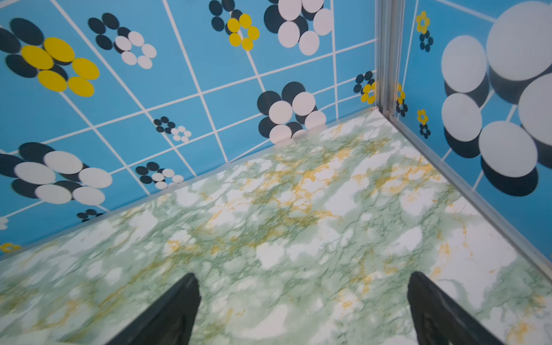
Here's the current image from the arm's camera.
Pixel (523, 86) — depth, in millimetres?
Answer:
I'd say 215 millimetres.
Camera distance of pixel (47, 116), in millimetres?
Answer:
416 millimetres.
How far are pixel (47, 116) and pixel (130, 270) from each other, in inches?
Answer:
About 11.4 inches apart.
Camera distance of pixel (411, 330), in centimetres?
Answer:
Approximately 23.5 centimetres.
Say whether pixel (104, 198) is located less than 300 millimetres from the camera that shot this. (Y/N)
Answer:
N
